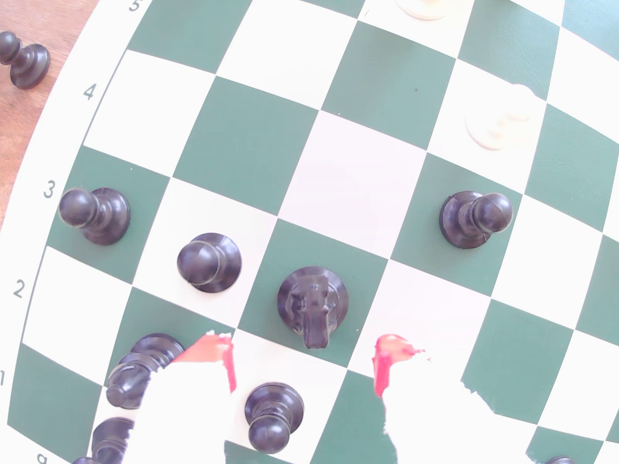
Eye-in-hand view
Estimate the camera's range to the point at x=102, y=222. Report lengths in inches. 5.8 inches
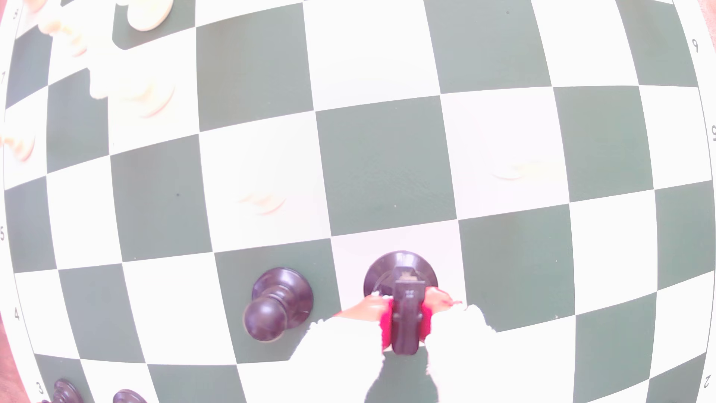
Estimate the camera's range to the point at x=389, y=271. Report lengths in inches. 5.0 inches
